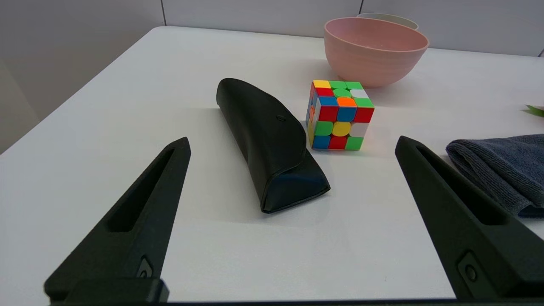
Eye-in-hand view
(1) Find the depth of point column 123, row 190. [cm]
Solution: About 24.1 cm
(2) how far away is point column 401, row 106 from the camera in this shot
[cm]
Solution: About 38.4 cm
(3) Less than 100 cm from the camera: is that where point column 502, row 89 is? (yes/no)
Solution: Yes
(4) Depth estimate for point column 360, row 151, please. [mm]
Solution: About 302 mm
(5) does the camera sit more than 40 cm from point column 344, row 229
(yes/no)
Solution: No
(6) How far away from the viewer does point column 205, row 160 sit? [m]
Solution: About 0.276 m
